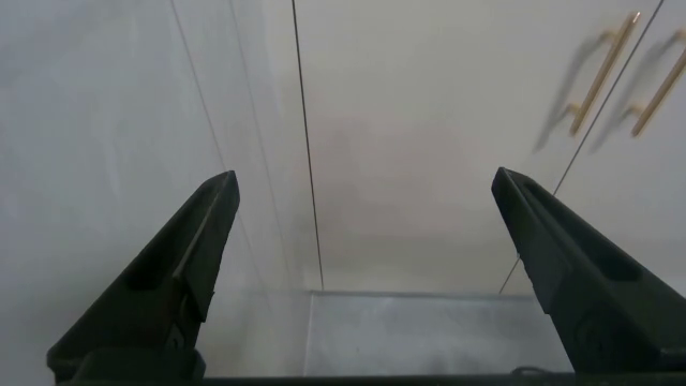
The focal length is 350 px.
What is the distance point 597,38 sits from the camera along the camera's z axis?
34.1 cm

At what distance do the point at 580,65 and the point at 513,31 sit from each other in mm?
88

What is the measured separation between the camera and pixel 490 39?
346mm

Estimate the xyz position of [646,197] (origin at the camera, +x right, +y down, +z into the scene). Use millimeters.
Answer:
(436, -2, 486)

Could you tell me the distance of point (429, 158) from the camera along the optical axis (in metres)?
0.451

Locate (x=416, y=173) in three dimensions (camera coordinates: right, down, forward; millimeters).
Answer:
(102, -35, 472)

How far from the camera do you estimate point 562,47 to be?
0.348m

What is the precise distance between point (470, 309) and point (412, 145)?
0.585 metres

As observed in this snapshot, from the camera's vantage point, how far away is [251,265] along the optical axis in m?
0.394

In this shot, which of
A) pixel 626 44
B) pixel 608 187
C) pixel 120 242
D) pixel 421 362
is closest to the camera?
pixel 120 242

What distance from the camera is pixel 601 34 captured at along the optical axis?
13.33 inches

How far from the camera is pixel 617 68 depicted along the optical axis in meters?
0.361

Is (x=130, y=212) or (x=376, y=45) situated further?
(x=376, y=45)

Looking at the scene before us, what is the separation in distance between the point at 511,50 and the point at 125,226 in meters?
0.375

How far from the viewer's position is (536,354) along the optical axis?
30.84 inches

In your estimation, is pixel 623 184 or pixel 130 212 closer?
pixel 130 212

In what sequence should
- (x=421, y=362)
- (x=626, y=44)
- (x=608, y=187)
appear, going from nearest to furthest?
(x=626, y=44) → (x=608, y=187) → (x=421, y=362)

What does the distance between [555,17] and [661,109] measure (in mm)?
188

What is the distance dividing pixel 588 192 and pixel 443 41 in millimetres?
317

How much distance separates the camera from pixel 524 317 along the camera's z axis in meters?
0.841

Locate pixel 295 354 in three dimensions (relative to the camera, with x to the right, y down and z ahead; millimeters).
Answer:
(-86, 291, 646)

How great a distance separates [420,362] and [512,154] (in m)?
0.533
